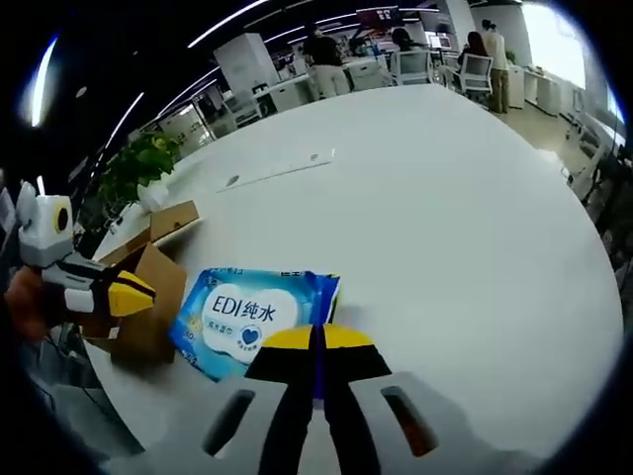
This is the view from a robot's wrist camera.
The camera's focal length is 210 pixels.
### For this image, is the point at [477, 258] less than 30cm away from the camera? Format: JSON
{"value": true}

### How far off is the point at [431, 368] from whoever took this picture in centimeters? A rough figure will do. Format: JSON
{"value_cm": 12}

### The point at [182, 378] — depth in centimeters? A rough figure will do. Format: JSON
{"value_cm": 17}

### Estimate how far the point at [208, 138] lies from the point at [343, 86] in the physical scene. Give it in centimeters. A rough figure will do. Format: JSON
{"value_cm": 404}

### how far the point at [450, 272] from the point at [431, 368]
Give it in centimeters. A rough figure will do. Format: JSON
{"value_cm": 9}

